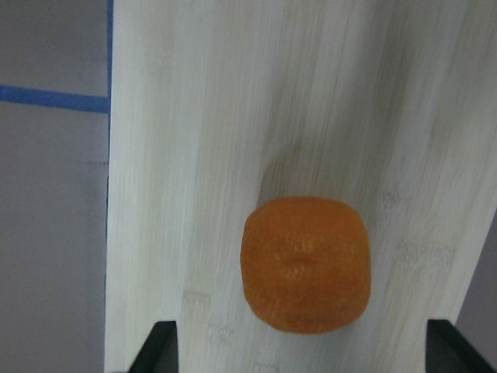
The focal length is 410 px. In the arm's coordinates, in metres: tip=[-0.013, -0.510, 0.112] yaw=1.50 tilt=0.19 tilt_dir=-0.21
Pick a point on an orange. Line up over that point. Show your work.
Orange: at (305, 266)
Spot straight below the gripper: (294, 281)
Gap right in the image ≈ 0.006 m
Gap up in the image ≈ 0.006 m
Image right, in the arm's axes = (cos(yaw), sin(yaw)) = (cos(1.50), sin(1.50)) = (0.071, 0.997)
Image up, in the arm's axes = (-sin(yaw), cos(yaw)) = (-0.997, 0.071)
Move = gap right × image right + gap up × image up = 0.006 × (0.071, 0.997) + 0.006 × (-0.997, 0.071) = (-0.006, 0.006) m
Goal = tip + move = (-0.013, -0.510) + (-0.006, 0.006) = (-0.019, -0.504) m
Length of the move = √((-0.006)² + 0.006²) = 0.008 m
Lined up before the move (within 0.02 m)? 0.008 < 0.02, so yes
